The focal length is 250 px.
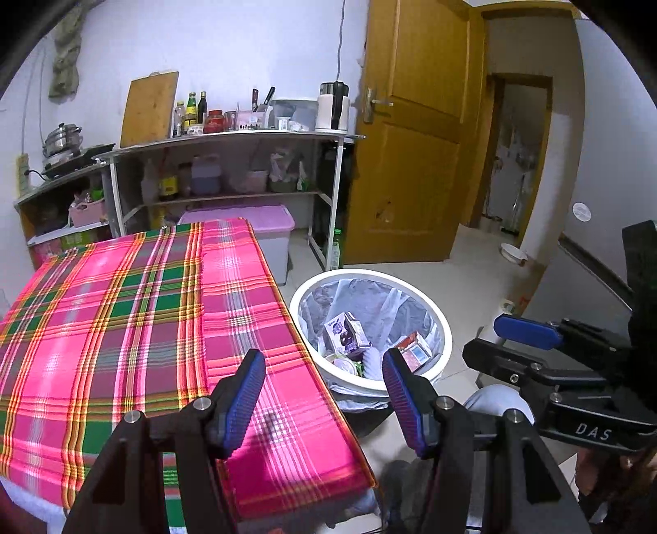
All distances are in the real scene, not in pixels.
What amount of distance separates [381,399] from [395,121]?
124.9 centimetres

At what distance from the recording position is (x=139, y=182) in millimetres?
980

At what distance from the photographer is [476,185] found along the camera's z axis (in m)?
2.261

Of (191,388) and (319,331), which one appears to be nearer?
(191,388)

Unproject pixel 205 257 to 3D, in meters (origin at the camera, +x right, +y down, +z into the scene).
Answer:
(-0.203, -0.050, 0.390)

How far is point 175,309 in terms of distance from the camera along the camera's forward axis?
27.9 cm

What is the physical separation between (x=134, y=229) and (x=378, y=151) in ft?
4.257

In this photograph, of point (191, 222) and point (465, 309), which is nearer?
point (191, 222)

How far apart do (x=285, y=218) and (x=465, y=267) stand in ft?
4.284

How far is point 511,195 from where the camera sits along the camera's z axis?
253.0 centimetres

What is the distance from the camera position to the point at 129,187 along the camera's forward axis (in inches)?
34.56

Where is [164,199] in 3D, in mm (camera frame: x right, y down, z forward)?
(-848, -464, 1073)

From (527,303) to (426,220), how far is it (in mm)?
797

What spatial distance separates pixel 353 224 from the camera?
1301 mm

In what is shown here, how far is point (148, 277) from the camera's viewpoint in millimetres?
327

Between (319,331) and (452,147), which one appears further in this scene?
(452,147)

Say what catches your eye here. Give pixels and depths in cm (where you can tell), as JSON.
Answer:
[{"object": "red-and-white box", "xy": [416, 348], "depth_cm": 33.2}, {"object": "white trash bin", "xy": [435, 320], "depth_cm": 37.5}, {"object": "round cup lid", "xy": [343, 363]}, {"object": "desk", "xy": [122, 312], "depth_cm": 25.7}, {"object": "purple carton", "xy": [346, 332], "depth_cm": 42.0}]

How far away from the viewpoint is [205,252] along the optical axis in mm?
403
